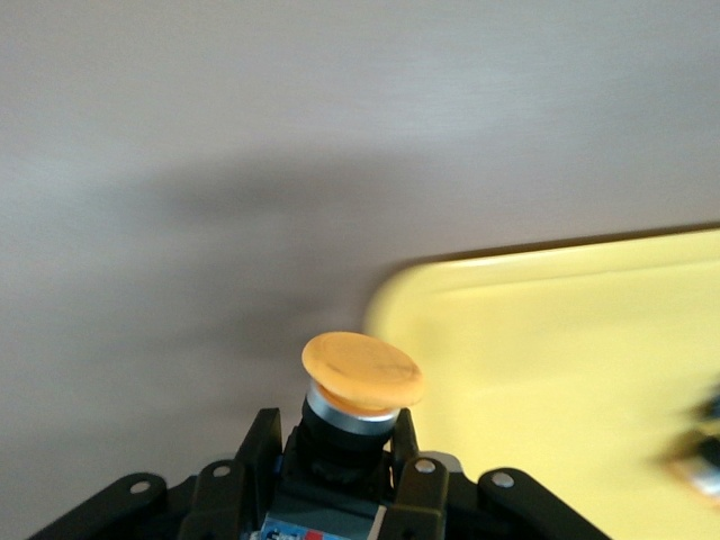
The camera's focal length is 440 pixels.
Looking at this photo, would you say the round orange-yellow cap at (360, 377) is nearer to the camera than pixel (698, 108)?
Yep.
